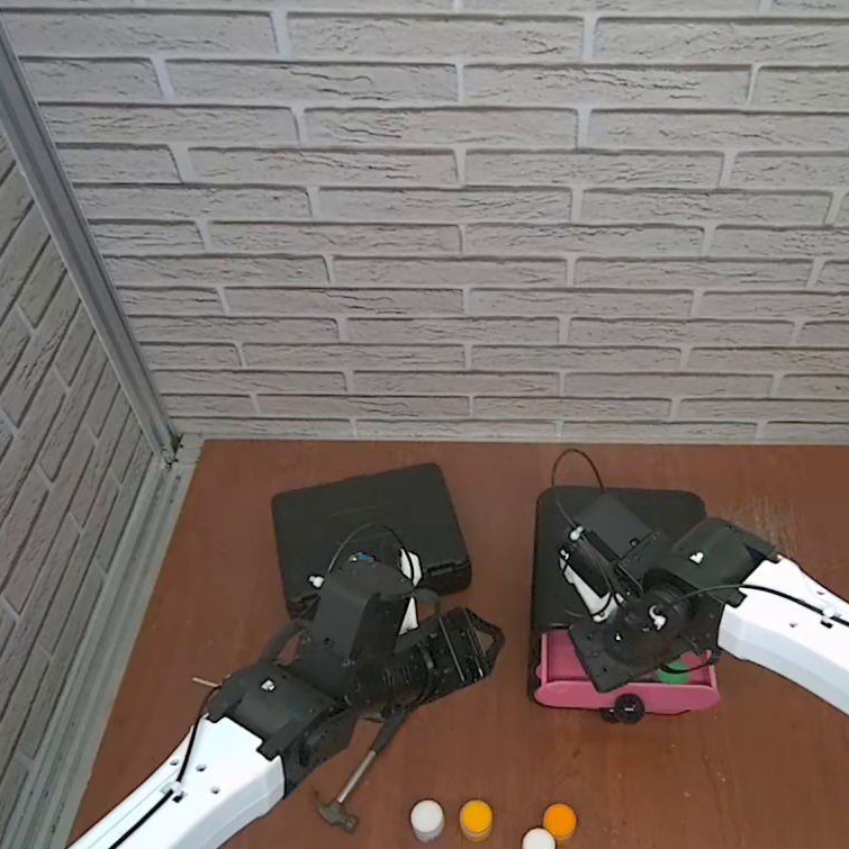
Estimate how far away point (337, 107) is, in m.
0.887
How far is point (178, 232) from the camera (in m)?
1.002
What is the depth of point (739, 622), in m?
0.532
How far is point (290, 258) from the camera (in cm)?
103.5
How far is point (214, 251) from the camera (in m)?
1.023
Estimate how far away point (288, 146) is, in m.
0.924
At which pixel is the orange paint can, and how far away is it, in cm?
(559, 819), 84.4 cm
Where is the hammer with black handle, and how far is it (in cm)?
(337, 812), 87.2 cm
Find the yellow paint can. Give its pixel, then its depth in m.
(476, 821), 0.852 m
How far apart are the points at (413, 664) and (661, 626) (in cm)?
22.2
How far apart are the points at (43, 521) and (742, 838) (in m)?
0.868
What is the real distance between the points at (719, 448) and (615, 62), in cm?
57.2
